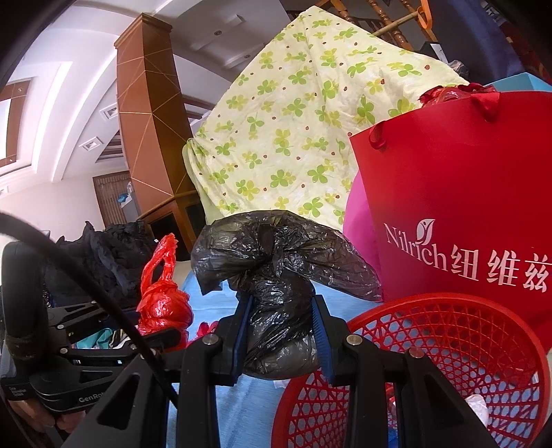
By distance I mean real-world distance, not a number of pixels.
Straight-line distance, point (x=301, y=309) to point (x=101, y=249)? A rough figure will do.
97 cm.

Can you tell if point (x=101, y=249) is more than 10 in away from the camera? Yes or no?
Yes.

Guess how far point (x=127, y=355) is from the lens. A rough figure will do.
10 cm.

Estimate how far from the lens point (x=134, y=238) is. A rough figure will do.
105 cm.

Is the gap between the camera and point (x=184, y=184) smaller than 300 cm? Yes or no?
Yes.

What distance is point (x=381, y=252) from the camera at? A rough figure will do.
33 cm.

